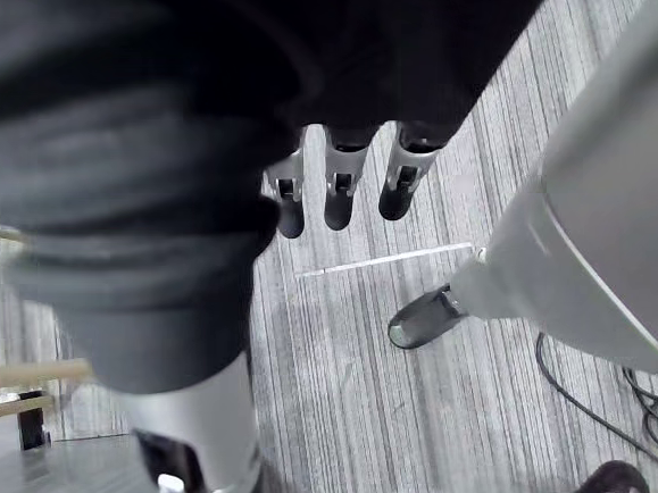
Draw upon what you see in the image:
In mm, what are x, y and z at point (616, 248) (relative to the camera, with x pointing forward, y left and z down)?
(108, -89, 1)

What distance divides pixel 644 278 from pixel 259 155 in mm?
120

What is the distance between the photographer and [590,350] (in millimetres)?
162

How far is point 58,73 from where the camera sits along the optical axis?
1.34 inches

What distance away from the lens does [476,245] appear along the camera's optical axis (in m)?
0.56

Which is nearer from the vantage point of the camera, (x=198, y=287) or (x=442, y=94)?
(x=198, y=287)

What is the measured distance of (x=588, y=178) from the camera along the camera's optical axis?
4.30 inches

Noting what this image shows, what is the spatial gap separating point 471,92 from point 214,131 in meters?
0.07

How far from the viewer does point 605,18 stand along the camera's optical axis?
1.766 feet

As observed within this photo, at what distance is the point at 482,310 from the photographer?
39.9cm

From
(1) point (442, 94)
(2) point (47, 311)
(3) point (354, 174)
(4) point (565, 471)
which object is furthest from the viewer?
(2) point (47, 311)

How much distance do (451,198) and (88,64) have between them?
0.58 m

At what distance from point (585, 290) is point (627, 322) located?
1.7cm

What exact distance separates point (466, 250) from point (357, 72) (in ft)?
1.76

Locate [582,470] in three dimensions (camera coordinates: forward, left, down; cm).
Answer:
(49.4, -37.4, 33.1)

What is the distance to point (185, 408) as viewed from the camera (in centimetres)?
6.1

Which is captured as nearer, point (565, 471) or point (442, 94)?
point (442, 94)

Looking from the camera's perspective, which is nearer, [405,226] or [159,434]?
[159,434]

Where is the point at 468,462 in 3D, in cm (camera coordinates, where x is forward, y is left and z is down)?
(53.3, -22.2, 34.4)

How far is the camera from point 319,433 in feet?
1.96

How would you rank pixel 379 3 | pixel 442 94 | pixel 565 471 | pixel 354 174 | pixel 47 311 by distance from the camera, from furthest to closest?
pixel 47 311, pixel 565 471, pixel 354 174, pixel 442 94, pixel 379 3

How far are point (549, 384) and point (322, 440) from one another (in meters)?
0.38

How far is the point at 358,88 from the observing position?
0.242 feet
